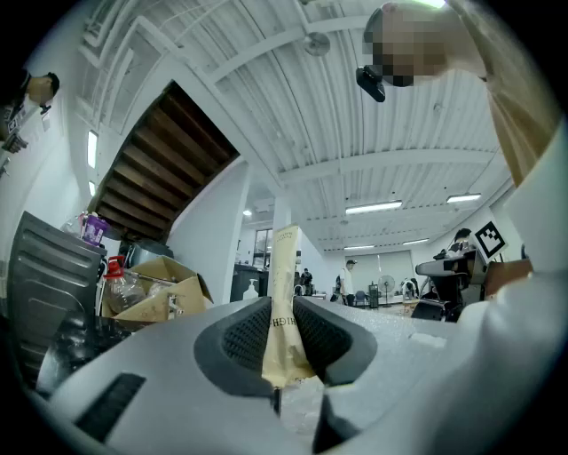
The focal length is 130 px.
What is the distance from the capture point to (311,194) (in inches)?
112.03

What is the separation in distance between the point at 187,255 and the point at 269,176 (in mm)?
1694

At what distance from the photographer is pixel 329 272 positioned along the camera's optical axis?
245.04 inches

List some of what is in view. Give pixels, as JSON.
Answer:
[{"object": "tube", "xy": [285, 292]}]

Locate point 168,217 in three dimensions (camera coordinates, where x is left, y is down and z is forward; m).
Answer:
(1.945, -0.190, 1.831)

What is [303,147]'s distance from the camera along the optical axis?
1803 millimetres

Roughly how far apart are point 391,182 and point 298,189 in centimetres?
195.8

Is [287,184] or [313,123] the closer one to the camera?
[313,123]

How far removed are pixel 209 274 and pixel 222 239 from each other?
416 millimetres

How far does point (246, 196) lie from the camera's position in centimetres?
167.7

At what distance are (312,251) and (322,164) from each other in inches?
218.22

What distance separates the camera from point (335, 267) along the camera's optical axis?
623.7 cm

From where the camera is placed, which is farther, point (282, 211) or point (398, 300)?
point (398, 300)

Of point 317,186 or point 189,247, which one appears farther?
point 317,186

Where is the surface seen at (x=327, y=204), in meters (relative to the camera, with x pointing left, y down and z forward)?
(-1.060, -0.581, 3.164)

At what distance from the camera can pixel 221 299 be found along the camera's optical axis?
3.752 ft

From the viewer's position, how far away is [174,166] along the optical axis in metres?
1.441

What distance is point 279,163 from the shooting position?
2140 mm
